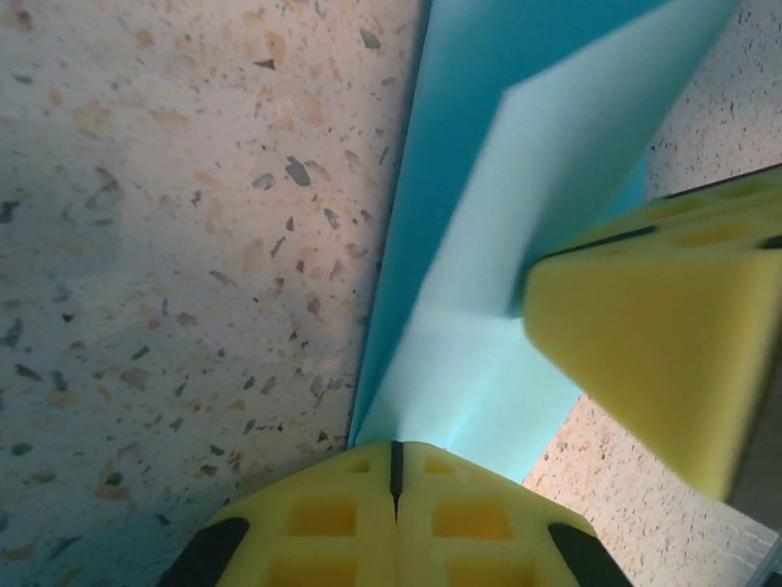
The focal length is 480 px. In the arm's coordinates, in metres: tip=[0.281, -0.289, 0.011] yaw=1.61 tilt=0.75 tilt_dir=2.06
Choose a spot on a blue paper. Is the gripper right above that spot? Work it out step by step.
Blue paper: pixel (541, 103)
Spot straight below the gripper: (387, 461)
Offset right in the picture ≈ 0.018 m
Offset up in the picture ≈ 0.068 m
Picture right, in the arm's axes = (cos(yaw), sin(yaw)) = (cos(1.61), sin(1.61)) = (-0.039, 0.999)
Picture up, in the arm's axes = (-sin(yaw), cos(yaw)) = (-0.999, -0.039)
Move = offset right × picture right + offset up × picture up = 0.018 × (-0.039, 0.999) + 0.068 × (-0.999, -0.039) = (-0.069, 0.015) m
New position = tip + move = (0.281, -0.289) + (-0.069, 0.015) = (0.212, -0.274) m
Distance to move = √((-0.069)² + 0.015²) = 0.071 m
Lined up (within 0.02 m)? 0.071 ≥ 0.02, so no
